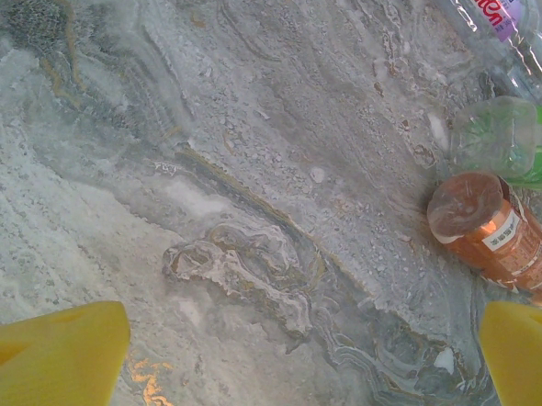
The TCP must translate sideways to align with the orange-brown bottle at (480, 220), by 11.1cm to the right.
The orange-brown bottle lies ahead of the gripper tips, along the gripper axis, by 12.5cm.
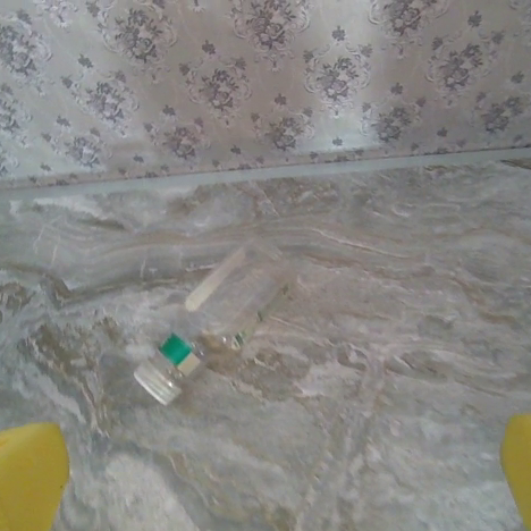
The TCP must translate sideways to align with the bottle, by 5.1cm to the left.
The bottle lies ahead of the gripper tips, along the gripper axis, by 28.3cm.
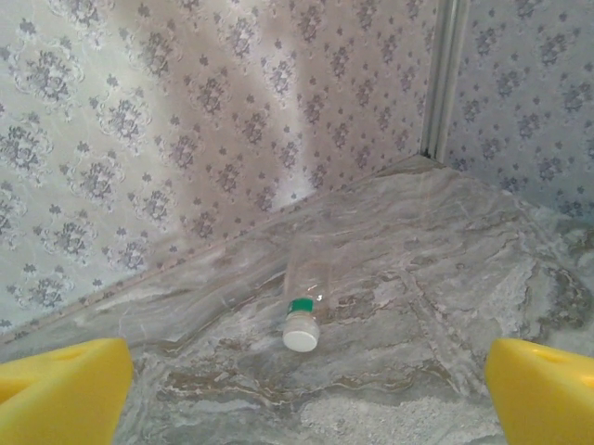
The TCP must translate sideways to align with the white cap, by 0.3cm to the left.
The green lime label lies ahead of the gripper tips, along the gripper axis, by 27.0cm.
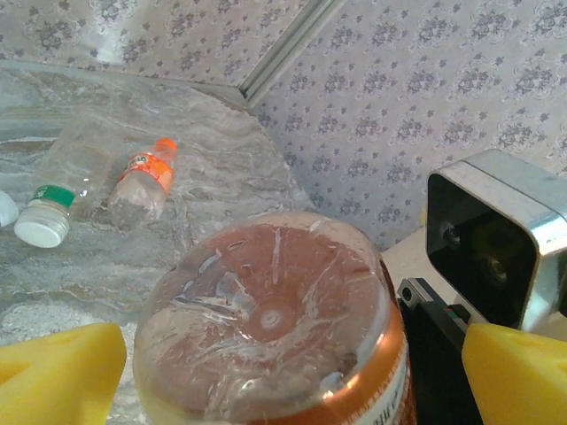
The TCP must translate sideways to align with the copper-labelled plastic bottle, by 1.7cm to the left.
The white cap at (42, 226) lies ahead of the gripper tips, along the gripper axis, by 20.2cm.
